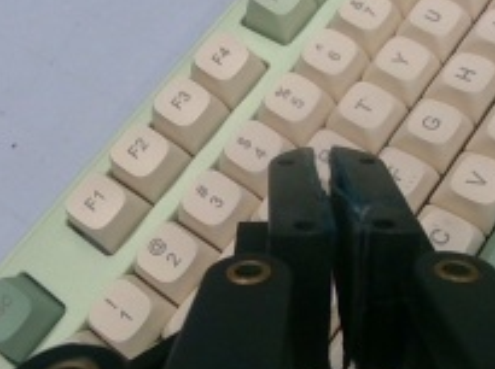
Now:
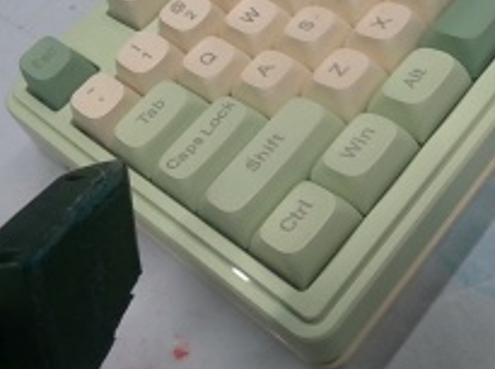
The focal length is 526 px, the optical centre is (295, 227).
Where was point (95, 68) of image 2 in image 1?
[62, 308]
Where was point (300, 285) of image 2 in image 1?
out of view
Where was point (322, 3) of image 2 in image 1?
hidden
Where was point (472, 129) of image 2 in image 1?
out of view
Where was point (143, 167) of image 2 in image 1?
out of view
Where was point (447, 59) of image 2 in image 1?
hidden
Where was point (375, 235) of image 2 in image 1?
out of view
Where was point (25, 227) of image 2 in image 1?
on the gripper
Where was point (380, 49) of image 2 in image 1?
hidden
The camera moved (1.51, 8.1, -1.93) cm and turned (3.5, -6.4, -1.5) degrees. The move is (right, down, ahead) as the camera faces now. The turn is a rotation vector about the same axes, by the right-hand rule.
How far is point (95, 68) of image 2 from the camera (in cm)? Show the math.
Same point in image 1: (62, 308)
Lens distortion: small
Corrected for the turn = (62, 308) rotated by (-3.5, 6.4, 1.5) degrees = (125, 332)
Parallax in y = 332 − 68 = 264 px
Pixels from centre = 332 − 227 = 105 px
Depth = (focal length × move down − pixels from centre × move ahead) ÷ parallax = (526 × 8.1 − 105 × (-1.93)) ÷ 264 = (4260.6 − (-202.65)) ÷ 264 = 4463.25 ÷ 264 = 16.9 cm
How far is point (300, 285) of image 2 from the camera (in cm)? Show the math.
Same point in image 1: out of view, so can't triangulate
Depth ≈ 12.0 cm
